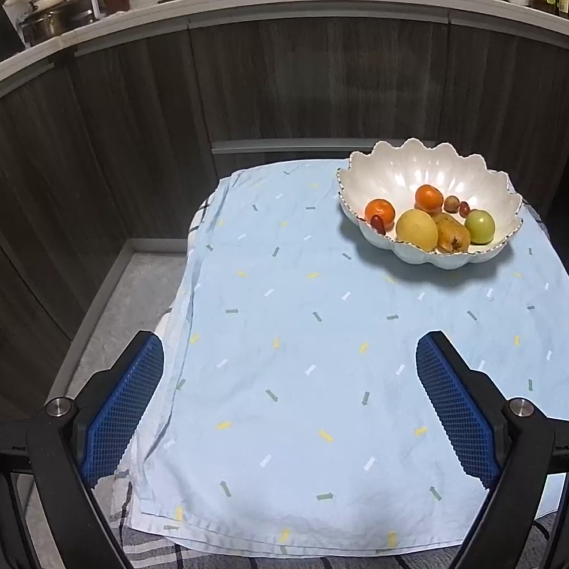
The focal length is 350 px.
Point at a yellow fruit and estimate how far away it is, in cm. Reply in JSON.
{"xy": [417, 228], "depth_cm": 44.2}
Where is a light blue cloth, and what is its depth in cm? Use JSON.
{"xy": [323, 365], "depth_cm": 36.3}
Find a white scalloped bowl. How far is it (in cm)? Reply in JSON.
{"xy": [432, 173], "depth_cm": 58.2}
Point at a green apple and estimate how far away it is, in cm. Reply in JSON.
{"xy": [480, 225], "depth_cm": 45.1}
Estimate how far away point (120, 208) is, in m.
1.080
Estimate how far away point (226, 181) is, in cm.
63.5
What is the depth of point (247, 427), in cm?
31.2
